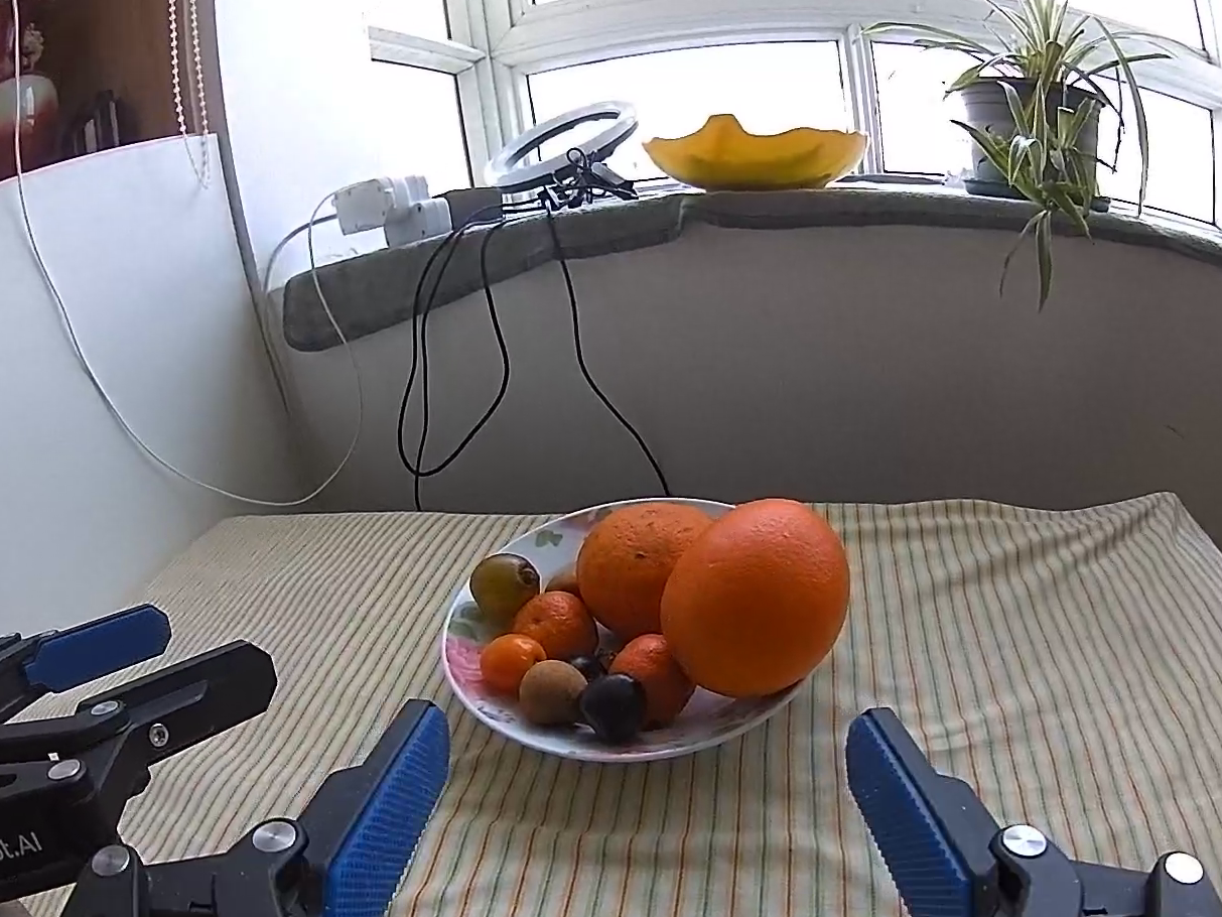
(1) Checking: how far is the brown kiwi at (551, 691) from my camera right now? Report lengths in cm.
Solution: 22.9
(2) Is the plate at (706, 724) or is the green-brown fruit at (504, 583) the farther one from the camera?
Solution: green-brown fruit
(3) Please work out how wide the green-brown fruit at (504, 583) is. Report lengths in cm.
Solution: 3.0
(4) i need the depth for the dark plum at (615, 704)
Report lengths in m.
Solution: 0.217
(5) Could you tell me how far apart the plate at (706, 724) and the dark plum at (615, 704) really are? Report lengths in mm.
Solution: 37
